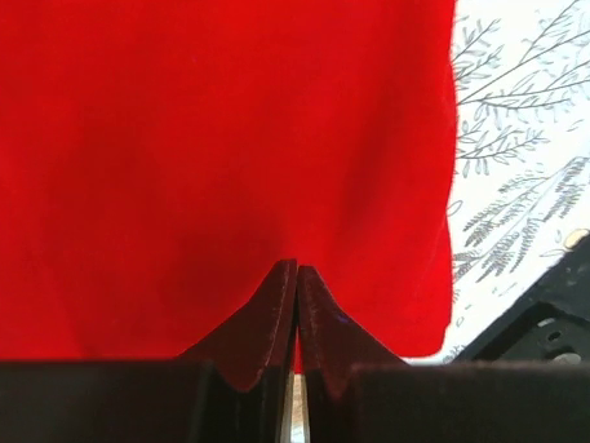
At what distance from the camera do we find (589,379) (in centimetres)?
3.3

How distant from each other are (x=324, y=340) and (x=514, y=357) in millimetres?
182

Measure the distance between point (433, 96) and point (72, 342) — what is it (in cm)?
13.8

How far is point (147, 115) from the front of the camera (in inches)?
5.16

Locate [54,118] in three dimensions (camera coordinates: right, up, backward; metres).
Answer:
(-0.060, 0.026, -0.127)

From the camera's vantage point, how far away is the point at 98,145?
0.437 feet

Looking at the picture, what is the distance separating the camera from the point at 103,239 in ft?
0.486

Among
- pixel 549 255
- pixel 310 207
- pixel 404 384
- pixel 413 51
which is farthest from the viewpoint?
pixel 549 255

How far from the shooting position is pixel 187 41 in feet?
0.402

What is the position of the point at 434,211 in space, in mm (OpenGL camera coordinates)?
(44, 3, -160)

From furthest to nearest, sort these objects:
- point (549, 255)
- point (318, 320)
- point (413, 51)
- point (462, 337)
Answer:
1. point (462, 337)
2. point (549, 255)
3. point (413, 51)
4. point (318, 320)

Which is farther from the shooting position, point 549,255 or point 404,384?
point 549,255

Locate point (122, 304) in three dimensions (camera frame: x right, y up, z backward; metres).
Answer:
(-0.055, -0.026, -0.162)

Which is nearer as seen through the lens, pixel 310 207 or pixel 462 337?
pixel 310 207

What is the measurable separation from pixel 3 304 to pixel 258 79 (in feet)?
0.340

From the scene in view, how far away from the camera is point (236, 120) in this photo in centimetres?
13.6

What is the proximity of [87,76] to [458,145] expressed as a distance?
11.0 centimetres

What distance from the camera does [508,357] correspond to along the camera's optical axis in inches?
9.28

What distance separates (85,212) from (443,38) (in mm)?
109

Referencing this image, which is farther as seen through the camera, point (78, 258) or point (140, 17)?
point (78, 258)

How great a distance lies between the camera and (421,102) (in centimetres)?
13.8

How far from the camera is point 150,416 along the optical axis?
31mm

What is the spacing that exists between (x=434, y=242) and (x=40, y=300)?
0.127 metres
